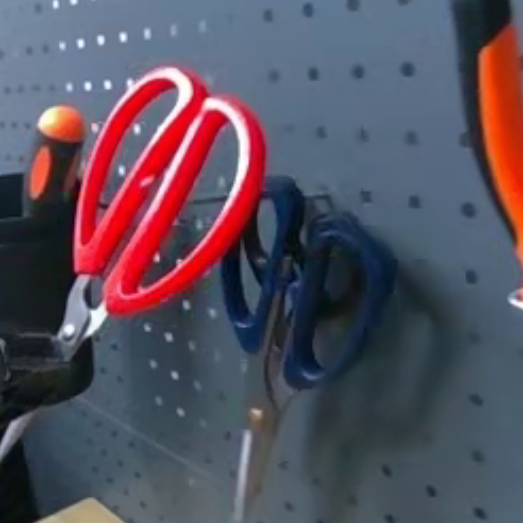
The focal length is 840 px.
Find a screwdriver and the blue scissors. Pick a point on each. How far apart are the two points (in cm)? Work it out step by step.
Screwdriver: pixel (54, 164), depth ~ 39.7 cm
Blue scissors: pixel (277, 326), depth ~ 35.2 cm
Gap across the image ~ 12.6 cm
Depth gap = 39.7 - 35.2 = 4.5 cm
Straight-line distance = sqrt(gap across the image**2 + depth gap**2) = sqrt(12.6**2 + 4.5**2) = 13.4 cm
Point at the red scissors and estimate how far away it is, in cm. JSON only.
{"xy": [115, 245], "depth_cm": 28.6}
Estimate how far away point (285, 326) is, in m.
0.35
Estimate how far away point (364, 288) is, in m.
0.33
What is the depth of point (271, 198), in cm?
34.9
